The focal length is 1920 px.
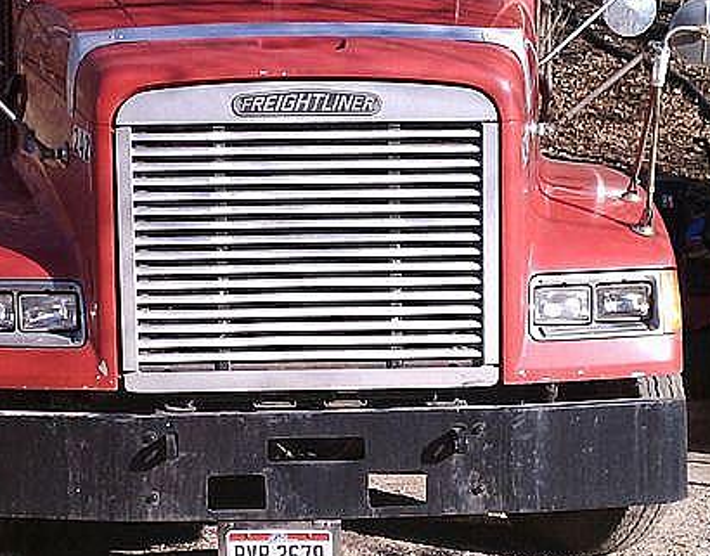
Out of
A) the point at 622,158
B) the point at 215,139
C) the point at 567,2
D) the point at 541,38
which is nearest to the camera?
the point at 215,139

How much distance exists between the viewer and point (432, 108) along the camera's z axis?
19.1ft

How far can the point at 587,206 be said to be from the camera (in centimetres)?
642

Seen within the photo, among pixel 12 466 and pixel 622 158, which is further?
pixel 622 158

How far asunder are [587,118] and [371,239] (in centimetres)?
1297

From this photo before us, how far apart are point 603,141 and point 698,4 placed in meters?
11.2

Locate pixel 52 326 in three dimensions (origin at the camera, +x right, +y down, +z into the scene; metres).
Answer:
(-0.93, 0.15, 5.92)

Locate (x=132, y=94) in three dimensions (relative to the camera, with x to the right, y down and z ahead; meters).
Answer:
(-0.67, -0.55, 5.80)

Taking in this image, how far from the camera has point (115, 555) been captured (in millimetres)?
7067

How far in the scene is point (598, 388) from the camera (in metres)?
6.29

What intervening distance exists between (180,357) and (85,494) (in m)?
0.51

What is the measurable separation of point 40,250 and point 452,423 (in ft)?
4.59

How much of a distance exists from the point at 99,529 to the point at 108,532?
0.07 meters

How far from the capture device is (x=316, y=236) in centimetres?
581

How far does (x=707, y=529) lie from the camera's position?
737 centimetres

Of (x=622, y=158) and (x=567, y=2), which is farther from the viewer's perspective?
(x=567, y=2)

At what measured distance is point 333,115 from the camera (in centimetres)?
578

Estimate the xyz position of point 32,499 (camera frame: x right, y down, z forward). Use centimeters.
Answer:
(-99, 68, 588)

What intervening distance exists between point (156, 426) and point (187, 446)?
0.11 metres

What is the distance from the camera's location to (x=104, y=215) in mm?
5834

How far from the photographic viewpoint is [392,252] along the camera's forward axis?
230 inches

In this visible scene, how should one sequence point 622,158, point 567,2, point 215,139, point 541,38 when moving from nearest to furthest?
point 215,139
point 541,38
point 622,158
point 567,2
